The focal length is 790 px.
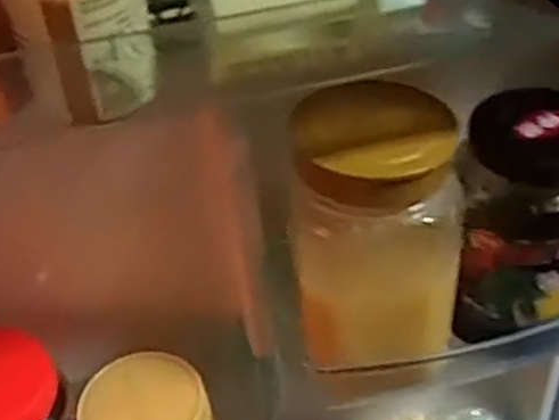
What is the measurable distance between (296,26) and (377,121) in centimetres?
10.2

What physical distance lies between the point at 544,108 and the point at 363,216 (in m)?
0.117

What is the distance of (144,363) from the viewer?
1.473 feet

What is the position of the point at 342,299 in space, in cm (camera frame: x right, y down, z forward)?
(3.0, 4.3, 38.1)

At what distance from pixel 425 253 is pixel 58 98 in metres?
0.185

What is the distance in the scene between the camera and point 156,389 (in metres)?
0.440

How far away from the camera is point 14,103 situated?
0.266 meters

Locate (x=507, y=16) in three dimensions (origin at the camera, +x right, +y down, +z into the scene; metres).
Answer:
(0.093, -0.079, 0.323)

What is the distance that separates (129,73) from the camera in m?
0.263

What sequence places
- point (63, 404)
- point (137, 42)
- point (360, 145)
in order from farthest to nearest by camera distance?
point (63, 404), point (360, 145), point (137, 42)

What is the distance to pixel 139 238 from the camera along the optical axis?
1.413 feet

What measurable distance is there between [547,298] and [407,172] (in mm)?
130

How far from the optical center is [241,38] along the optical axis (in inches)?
10.44

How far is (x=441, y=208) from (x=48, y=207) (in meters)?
0.202

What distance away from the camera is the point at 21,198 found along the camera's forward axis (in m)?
0.404

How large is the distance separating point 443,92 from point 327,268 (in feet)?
0.371

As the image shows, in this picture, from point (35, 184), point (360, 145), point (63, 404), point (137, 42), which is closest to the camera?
point (137, 42)

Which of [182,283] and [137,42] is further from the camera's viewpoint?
[182,283]

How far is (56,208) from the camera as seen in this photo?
0.412m

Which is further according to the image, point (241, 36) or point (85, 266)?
point (85, 266)

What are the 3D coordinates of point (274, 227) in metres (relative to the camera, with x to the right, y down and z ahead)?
(-0.002, 0.009, 0.419)

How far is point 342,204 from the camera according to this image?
0.350m

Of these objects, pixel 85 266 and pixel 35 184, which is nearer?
pixel 35 184
